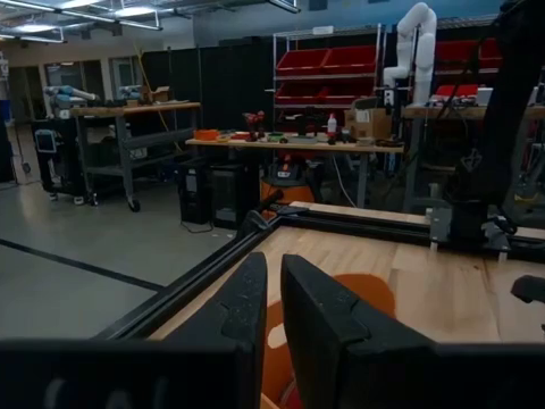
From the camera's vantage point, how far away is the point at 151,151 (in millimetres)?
3635

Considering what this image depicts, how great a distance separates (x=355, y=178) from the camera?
3.13 metres

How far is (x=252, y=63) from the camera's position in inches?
151.07

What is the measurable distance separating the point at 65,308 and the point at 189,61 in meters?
3.38

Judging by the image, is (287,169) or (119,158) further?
(119,158)

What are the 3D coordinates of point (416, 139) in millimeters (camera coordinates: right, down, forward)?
(913, -418, 2427)

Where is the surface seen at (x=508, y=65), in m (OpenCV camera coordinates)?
(0.336, -0.199, 0.550)

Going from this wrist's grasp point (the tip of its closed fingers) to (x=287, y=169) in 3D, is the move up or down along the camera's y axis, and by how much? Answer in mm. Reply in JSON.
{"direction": "up", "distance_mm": 287}

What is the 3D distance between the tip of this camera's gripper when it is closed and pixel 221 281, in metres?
0.47

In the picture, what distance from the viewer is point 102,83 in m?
4.88

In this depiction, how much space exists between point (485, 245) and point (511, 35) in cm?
33.3

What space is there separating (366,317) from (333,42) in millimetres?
3988

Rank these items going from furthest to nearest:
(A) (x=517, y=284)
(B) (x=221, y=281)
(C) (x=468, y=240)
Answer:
(C) (x=468, y=240) > (B) (x=221, y=281) > (A) (x=517, y=284)

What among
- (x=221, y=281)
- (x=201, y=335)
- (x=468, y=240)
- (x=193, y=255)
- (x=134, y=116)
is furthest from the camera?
(x=134, y=116)

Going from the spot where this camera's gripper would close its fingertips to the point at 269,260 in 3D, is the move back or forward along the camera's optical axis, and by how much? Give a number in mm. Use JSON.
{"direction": "forward", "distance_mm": 530}

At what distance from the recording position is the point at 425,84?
2173 millimetres

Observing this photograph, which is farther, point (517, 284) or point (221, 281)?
point (221, 281)

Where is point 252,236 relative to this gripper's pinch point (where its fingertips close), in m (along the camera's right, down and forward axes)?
(-0.042, 0.043, 0.610)

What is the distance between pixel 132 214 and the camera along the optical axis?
320.9 cm

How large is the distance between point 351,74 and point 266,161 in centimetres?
127.0

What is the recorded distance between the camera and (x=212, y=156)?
10.322ft

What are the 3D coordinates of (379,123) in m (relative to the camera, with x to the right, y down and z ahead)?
(0.754, -0.576, 2.674)

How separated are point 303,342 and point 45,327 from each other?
1.99 m

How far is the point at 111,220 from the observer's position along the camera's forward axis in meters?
3.05

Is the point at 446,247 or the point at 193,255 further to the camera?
the point at 193,255

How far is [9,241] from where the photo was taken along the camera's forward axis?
2605 mm

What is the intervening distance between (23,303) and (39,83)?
411.6 cm
